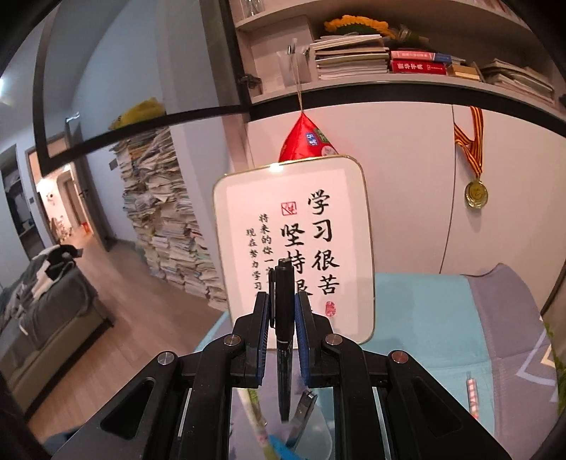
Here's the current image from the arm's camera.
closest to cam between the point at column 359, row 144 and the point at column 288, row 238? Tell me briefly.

The point at column 288, row 238, it seems.

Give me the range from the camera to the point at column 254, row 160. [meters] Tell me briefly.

Roughly 0.573 m from the viewpoint.

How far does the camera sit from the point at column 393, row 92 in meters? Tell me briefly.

I'd estimate 0.349 m.

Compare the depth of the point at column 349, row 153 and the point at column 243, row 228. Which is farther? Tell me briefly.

My answer is the point at column 349, row 153.

